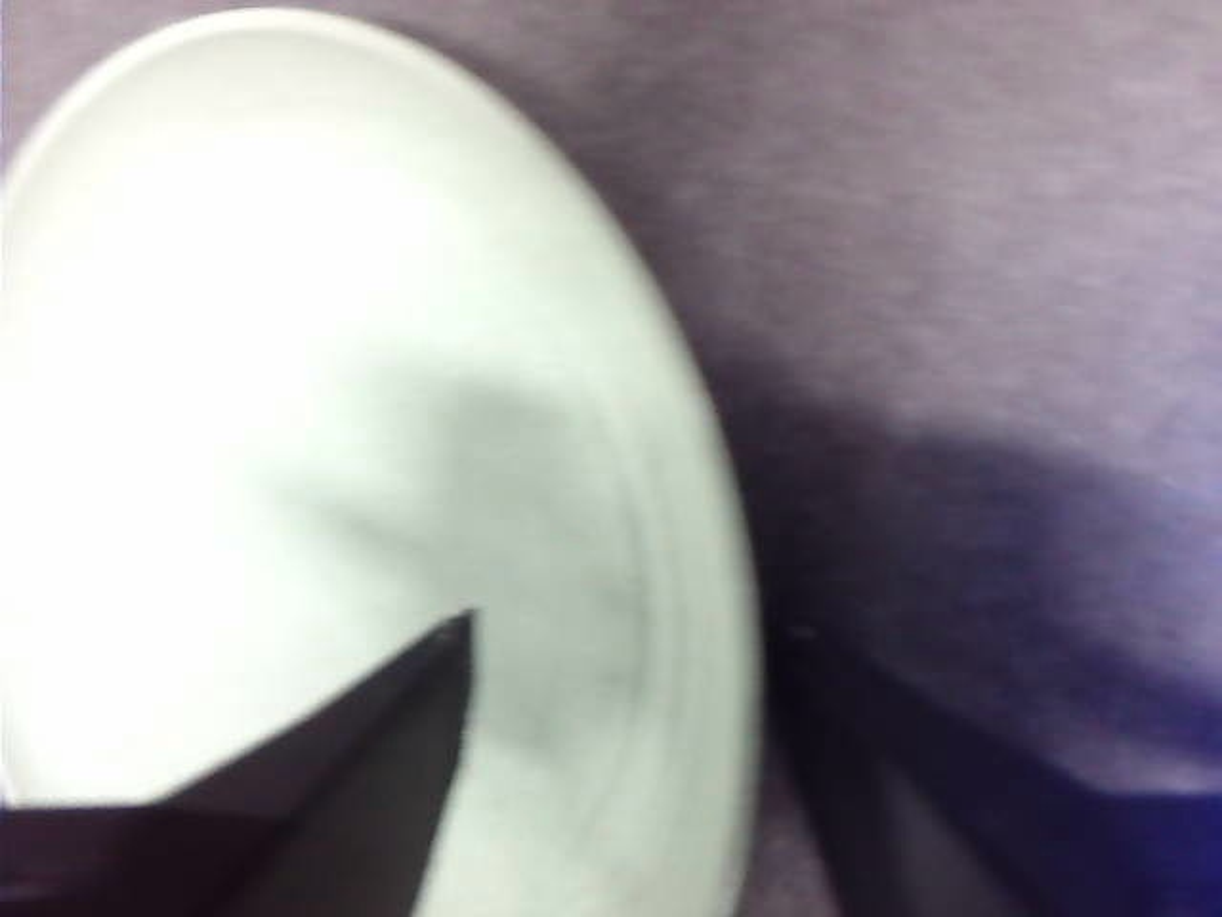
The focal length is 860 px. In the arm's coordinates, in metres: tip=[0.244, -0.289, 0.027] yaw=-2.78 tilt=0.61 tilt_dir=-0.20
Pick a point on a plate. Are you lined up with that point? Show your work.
Plate: pixel (289, 383)
Where the gripper would land if it went straight down: (654, 657)
Error right in the picture ≈ -0.076 m
Error up in the picture ≈ 0.043 m
Picture right, in the arm's axes = (cos(yaw), sin(yaw)) = (cos(-2.78), sin(-2.78)) = (-0.935, -0.354)
Picture up, in the arm's axes = (-sin(yaw), cos(yaw)) = (0.354, -0.935)
Move = error right × picture right + error up × picture up = -0.076 × (-0.935, -0.354) + 0.043 × (0.354, -0.935) = (0.086, -0.013) m
Target = tip + move = (0.244, -0.289) + (0.086, -0.013) = (0.330, -0.302) m
Length of the move = √(0.086² + (-0.013)²) = 0.087 m
Lined up (within 0.02 m)? 0.087 ≥ 0.02, so no
